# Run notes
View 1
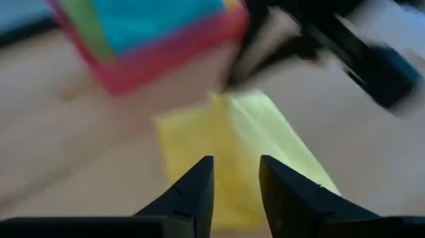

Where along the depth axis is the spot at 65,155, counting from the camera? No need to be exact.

11 in.

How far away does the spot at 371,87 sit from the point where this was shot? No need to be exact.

6 in.

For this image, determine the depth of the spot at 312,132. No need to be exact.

12 in.

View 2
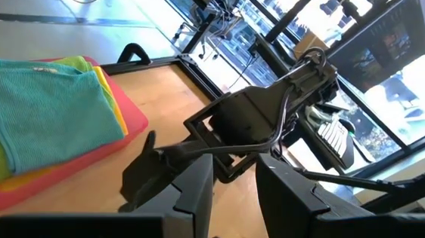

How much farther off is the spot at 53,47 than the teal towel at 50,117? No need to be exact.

56 in.

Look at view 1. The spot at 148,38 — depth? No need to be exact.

12 in.

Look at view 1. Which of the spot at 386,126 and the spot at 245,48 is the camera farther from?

The spot at 386,126.

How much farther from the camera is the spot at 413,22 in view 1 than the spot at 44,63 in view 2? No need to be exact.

3 in.

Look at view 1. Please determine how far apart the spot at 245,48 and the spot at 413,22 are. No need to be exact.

16 in.

